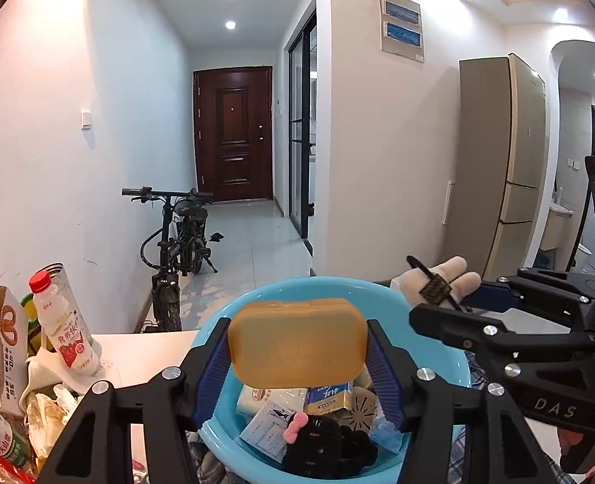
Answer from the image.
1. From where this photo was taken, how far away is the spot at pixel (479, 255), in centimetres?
Close to 138.1 cm.
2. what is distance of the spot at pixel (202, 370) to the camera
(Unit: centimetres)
About 7.4 cm from the camera.
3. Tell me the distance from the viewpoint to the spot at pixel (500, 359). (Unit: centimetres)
Maybe 7.5 cm.
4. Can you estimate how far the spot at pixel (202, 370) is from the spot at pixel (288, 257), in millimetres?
Somewhere around 2247 mm.
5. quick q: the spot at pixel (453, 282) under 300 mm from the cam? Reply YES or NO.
YES
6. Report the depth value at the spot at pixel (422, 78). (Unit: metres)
I'd estimate 1.253 m.
